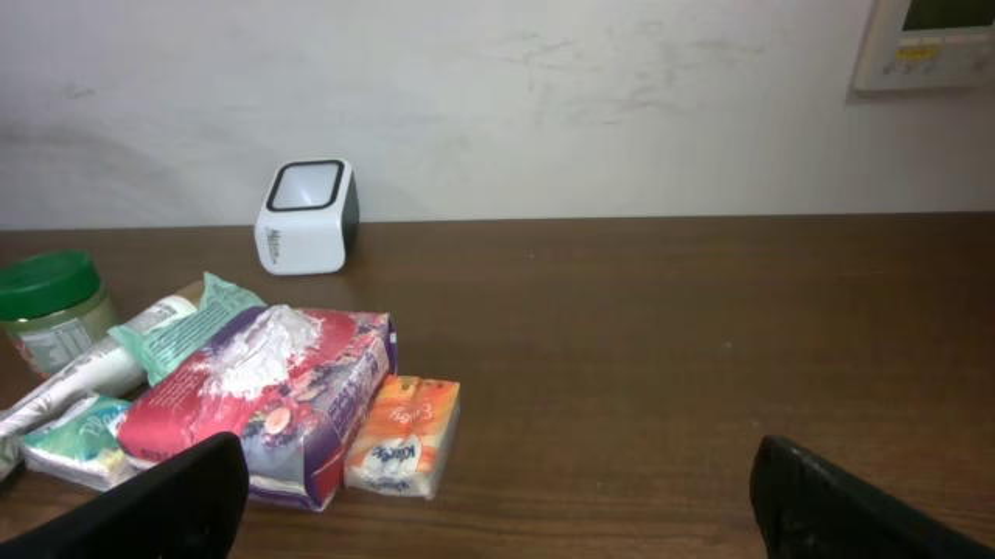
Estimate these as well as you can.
Operator: how much to nudge the hand left or right for the green-lidded jar at (x=56, y=309)
In cm, please. Count right as positive.
Robot: -32.2
Operator: How much approach distance remains between the fingertips and the green-lidded jar at (x=56, y=309) in cm?
Robot: 24.9
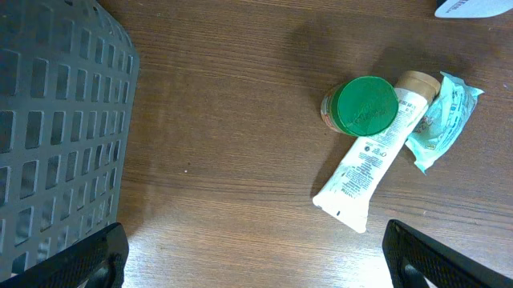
Operator: how much to nudge the hand left or right for the green packet at (x=434, y=136)
In cm, please. Count right as positive.
Robot: 21.9
Operator: How much approach distance remains between the fingertips and the grey basket at (x=70, y=58) in cm?
Robot: 14.1
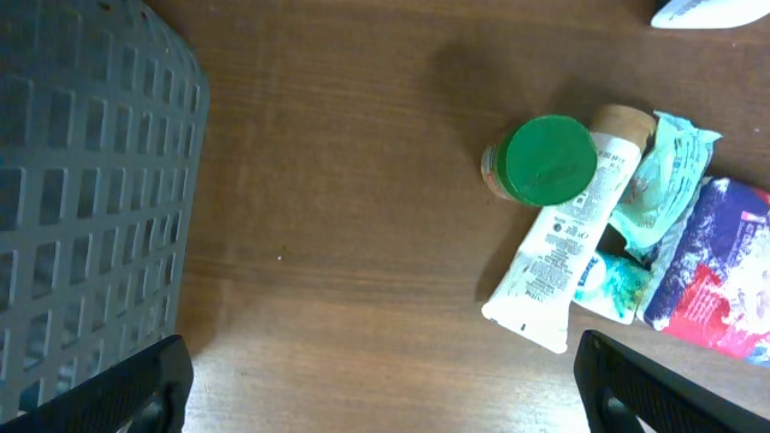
Operator: how much to nudge the hand left or right for the white tube at (x=527, y=306)
In cm, please. Positive means right.
Robot: 12.6
Operator: How much approach distance remains between the fingertips and the white tube at (x=527, y=306) in cm?
Robot: 20.6
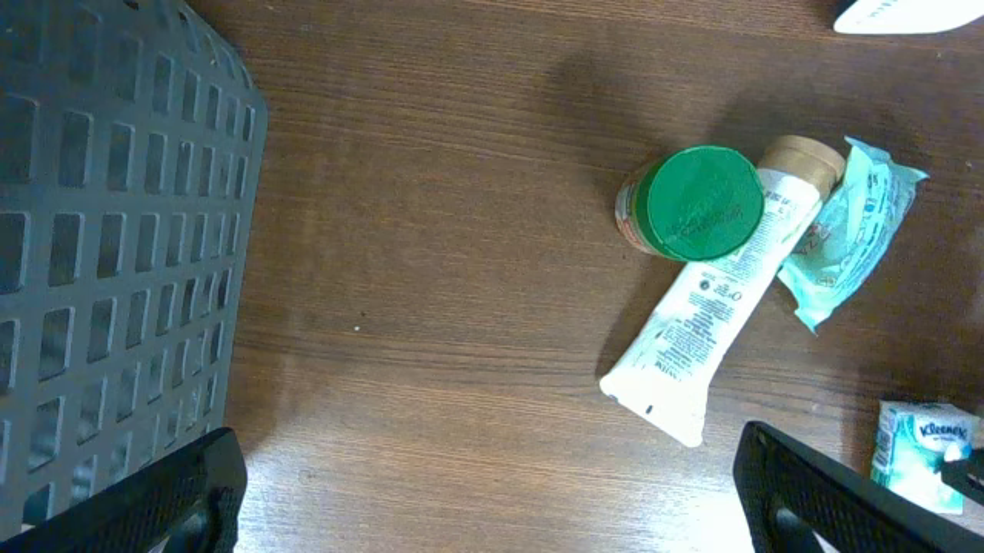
Operator: how much to nudge the hand left or right for the grey basket at (x=134, y=108)
In cm, please. Count right as positive.
Robot: -14.8
Operator: How much approach distance remains between the fingertips and the grey basket at (x=134, y=108) in cm?
Robot: 14.2
